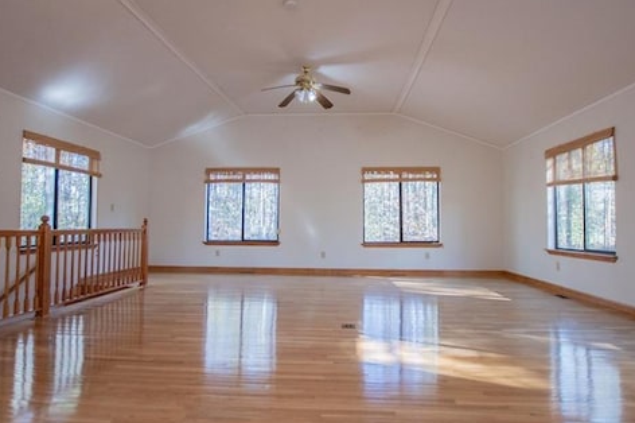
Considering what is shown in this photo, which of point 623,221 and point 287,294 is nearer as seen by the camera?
point 623,221

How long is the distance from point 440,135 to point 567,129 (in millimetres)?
2512

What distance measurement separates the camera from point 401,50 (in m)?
4.87

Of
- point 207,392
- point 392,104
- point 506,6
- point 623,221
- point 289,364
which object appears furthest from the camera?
point 392,104

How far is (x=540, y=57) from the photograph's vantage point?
13.8 feet

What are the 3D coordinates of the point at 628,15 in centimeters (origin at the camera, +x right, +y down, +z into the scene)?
(252, -159, 326)

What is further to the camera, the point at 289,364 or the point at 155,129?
the point at 155,129

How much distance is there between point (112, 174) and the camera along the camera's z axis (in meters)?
7.08

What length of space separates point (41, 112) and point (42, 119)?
9 centimetres

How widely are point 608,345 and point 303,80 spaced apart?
4.24 metres

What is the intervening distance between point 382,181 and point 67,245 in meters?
5.36

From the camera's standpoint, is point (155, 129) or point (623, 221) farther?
point (155, 129)

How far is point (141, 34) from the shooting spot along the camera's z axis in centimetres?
436

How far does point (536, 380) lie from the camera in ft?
8.40

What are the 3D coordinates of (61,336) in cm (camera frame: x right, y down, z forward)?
(-224, 109, 352)

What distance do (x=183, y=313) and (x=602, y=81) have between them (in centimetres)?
525

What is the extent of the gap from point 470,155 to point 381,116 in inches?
73.7

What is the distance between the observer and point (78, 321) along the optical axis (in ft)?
13.3

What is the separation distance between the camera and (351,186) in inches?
313

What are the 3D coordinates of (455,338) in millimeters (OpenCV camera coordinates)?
(1193, 1098, 3494)

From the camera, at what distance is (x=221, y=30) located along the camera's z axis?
4429 mm

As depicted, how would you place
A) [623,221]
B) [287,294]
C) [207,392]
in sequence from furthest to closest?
1. [287,294]
2. [623,221]
3. [207,392]

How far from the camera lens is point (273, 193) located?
809cm
